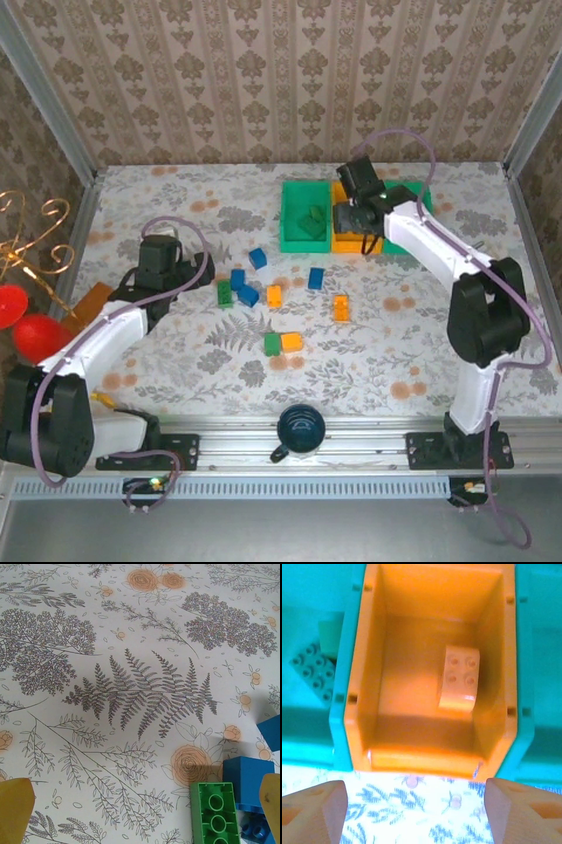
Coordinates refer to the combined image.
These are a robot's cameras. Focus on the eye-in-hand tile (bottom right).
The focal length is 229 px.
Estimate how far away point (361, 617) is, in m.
0.172
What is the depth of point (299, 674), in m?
0.222
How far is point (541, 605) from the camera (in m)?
0.216
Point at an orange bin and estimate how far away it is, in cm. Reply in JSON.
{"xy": [433, 669], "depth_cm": 24.3}
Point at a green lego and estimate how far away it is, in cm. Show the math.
Pixel: (315, 671)
Edges: (307, 682), (333, 663)
Size in the image = √((333 − 307)² + (682 − 663)²) = 32 px
Real size ≈ 3.2 cm
Distance = focal length × real size / size in the image = 229 × 3.2 / 32 = 22.9 cm
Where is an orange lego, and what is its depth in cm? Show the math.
Pixel: (459, 684)
Edges: (456, 710), (464, 647)
Size in the image = √((464 − 456)² + (710 − 647)²) = 64 px
Real size ≈ 5.9 cm
Distance = focal length × real size / size in the image = 229 × 5.9 / 64 = 21.1 cm
